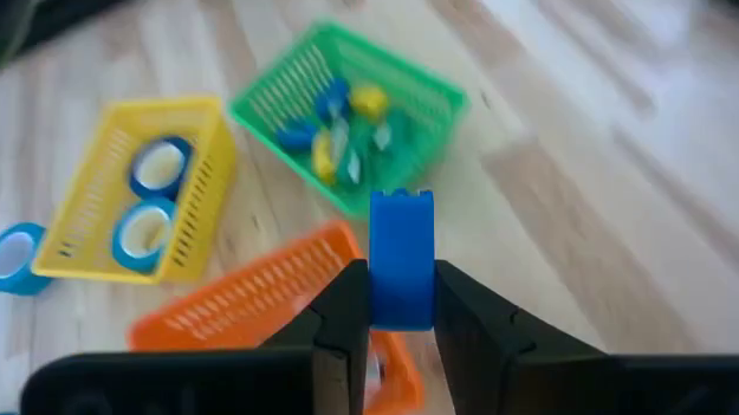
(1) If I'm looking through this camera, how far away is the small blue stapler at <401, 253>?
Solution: roughly 9.9cm
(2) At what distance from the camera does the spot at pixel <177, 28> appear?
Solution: roughly 45.2cm
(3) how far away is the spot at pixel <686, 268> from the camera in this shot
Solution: roughly 23.1cm
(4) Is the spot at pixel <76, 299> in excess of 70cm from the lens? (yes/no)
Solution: no
